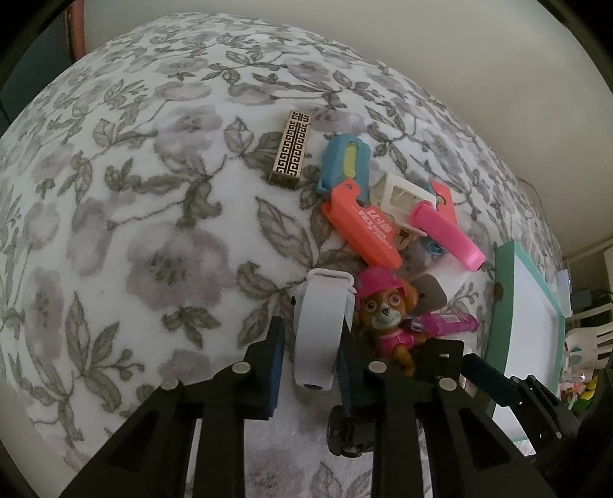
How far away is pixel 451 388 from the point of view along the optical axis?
6.1 cm

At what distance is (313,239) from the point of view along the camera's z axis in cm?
15.9

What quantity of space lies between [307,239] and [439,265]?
9.0 centimetres

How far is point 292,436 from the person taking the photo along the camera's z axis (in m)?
0.117

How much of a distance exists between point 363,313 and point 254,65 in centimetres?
30.2

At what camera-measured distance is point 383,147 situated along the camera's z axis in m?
0.210

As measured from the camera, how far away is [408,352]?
12.8 centimetres

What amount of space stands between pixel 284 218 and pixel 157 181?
0.099 m

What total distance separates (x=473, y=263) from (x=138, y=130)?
0.289 metres

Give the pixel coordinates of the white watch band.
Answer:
(320, 326)

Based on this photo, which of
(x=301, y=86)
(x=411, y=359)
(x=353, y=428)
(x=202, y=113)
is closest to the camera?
(x=353, y=428)

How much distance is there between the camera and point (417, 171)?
214 millimetres

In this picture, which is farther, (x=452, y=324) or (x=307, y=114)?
(x=307, y=114)

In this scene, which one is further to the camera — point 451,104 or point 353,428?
point 451,104

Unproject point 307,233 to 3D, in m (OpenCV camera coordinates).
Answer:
(0.002, -0.021, 0.160)

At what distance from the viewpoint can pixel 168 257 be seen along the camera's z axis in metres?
0.128

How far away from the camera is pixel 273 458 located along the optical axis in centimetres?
10.9

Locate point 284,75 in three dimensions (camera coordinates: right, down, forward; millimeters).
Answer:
(-25, -225, 215)
